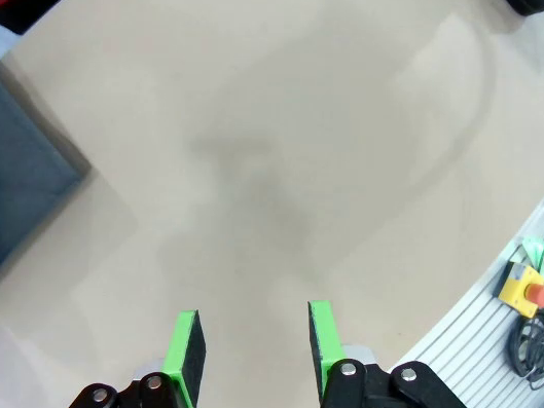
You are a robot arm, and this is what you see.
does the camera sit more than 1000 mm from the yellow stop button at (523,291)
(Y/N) N
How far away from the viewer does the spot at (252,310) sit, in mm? Somewhere near 388 mm.
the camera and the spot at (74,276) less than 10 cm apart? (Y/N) N
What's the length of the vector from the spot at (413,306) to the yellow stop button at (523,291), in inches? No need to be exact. Roughly 11 in.
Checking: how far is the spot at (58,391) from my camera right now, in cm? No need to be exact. The spot at (58,391) sits about 36 cm away.
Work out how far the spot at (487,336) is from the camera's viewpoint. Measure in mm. The spot at (487,336) sits about 586 mm away.
